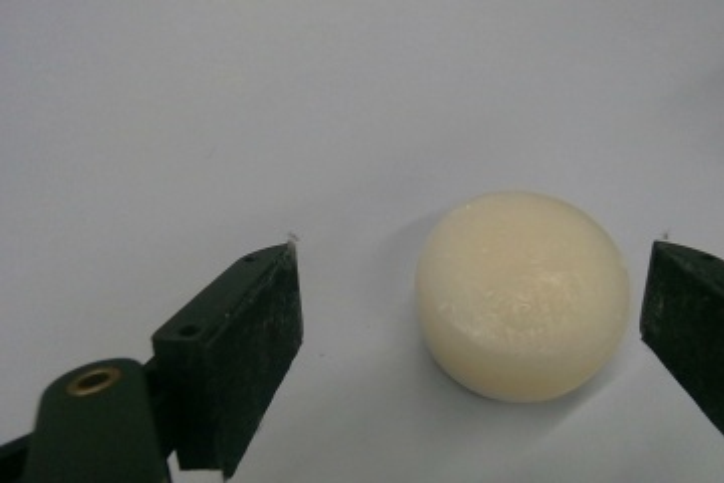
breadth of the cream-coloured ball ... 6.2 cm
the cream-coloured ball depth (from camera) ... 12.7 cm
